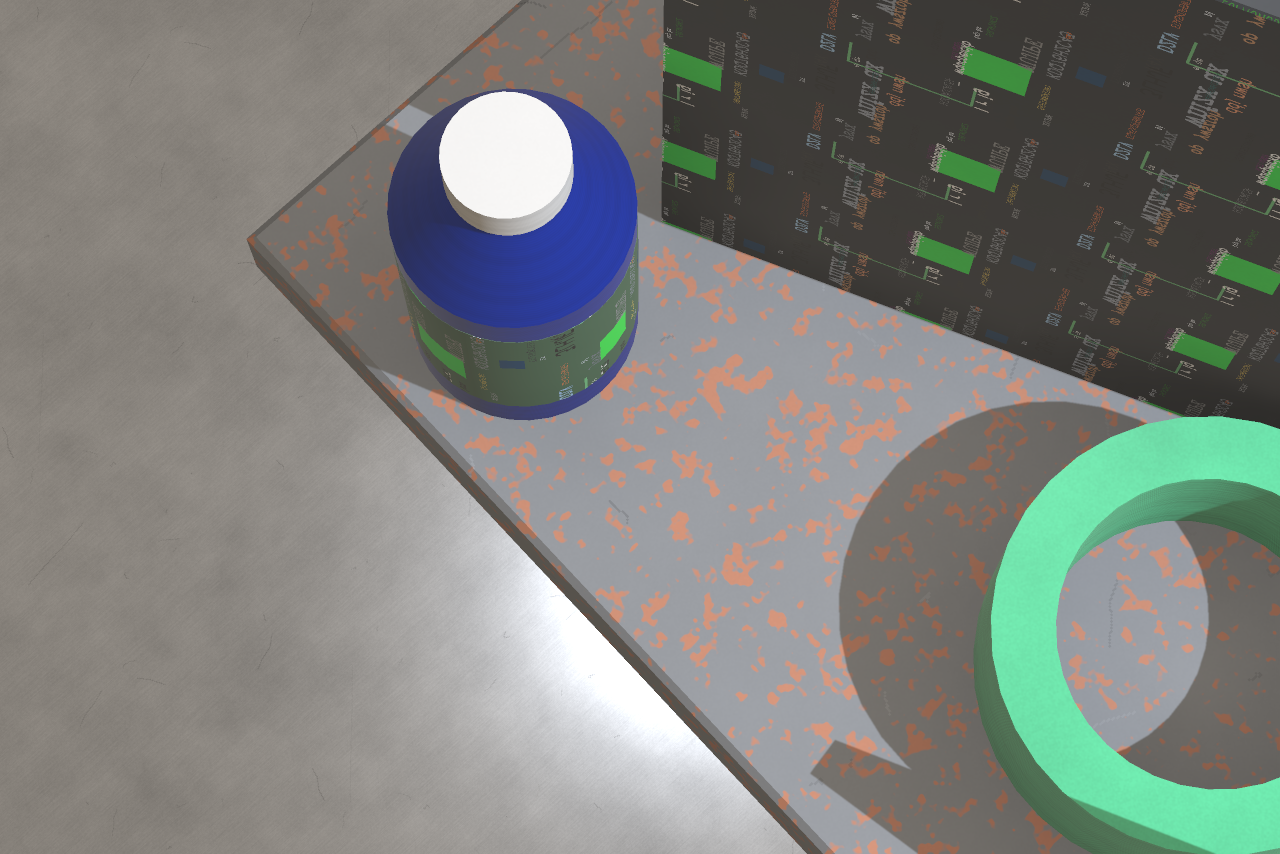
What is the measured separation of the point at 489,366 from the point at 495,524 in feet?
2.364

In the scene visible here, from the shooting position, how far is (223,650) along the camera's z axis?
1572 mm

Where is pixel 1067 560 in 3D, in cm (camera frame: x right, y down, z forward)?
(10.3, 3.2, 86.0)

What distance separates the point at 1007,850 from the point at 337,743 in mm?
708

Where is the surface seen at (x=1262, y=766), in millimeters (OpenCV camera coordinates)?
(157, 86, 896)

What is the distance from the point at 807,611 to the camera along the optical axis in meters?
0.906

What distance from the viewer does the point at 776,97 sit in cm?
80.2

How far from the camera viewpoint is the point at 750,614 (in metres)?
0.906

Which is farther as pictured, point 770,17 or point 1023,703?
point 1023,703

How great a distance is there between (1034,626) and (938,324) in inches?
3.98

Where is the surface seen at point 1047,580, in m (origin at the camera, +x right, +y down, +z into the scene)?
(0.098, 0.037, 0.859)

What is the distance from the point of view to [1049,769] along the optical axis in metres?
0.848

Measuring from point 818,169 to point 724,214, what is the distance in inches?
2.61

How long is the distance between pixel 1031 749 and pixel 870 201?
0.136m

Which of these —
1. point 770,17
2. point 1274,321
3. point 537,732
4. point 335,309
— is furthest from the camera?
point 537,732

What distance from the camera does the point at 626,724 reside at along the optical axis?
1.564 m

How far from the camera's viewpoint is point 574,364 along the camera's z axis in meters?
0.876

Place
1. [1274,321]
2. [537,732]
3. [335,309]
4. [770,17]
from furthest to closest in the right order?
[537,732] → [335,309] → [1274,321] → [770,17]

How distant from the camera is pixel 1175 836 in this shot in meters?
0.844

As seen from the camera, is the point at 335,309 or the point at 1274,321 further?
the point at 335,309

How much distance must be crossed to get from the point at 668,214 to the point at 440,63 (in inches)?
28.81

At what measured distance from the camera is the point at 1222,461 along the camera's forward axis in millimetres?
865
